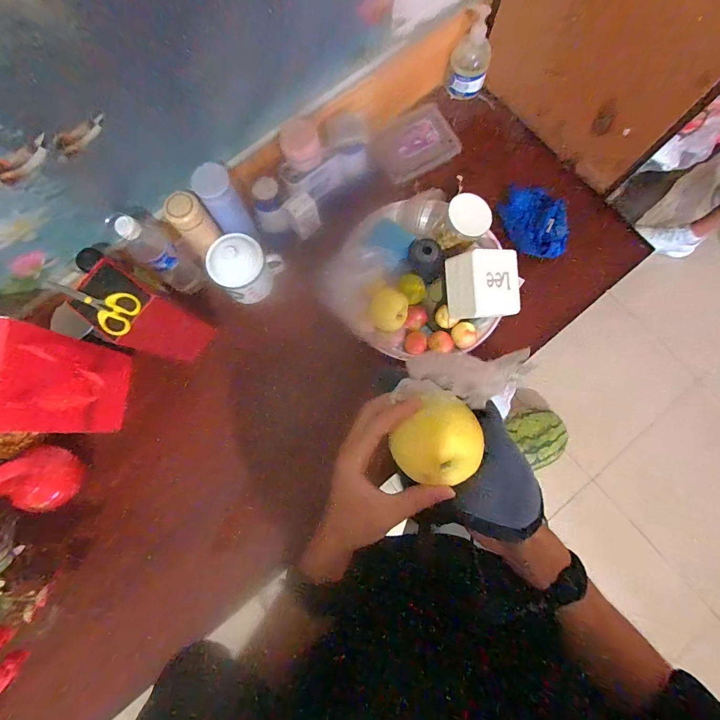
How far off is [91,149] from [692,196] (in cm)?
219.2

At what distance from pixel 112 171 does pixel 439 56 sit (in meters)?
0.683

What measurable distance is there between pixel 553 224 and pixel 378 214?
339 mm

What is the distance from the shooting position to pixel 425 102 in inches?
33.36

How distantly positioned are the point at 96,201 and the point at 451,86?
2.442 feet

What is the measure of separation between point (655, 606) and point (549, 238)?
1626mm

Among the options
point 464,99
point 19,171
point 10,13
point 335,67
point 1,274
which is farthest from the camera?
point 464,99

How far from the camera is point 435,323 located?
0.723 meters

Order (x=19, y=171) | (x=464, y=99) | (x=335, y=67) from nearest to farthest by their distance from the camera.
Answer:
(x=19, y=171)
(x=335, y=67)
(x=464, y=99)

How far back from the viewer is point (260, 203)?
715 mm

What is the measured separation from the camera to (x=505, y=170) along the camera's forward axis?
0.884 meters

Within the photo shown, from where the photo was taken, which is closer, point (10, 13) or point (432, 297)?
point (10, 13)

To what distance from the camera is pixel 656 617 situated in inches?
58.12

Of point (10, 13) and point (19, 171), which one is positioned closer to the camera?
point (10, 13)

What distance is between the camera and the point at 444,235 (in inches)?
27.53

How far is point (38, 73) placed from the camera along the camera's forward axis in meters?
0.372

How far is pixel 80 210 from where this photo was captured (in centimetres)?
54.6

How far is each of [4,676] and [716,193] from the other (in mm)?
2455

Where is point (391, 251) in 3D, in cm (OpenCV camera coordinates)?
(6.0, -20.7, 71.8)

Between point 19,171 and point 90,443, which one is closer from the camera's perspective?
point 19,171

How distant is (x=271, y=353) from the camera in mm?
825

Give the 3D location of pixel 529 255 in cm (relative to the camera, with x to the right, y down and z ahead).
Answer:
(35.5, -21.8, 78.7)

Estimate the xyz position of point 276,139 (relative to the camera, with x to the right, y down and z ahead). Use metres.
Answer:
(-0.146, -0.385, 0.659)
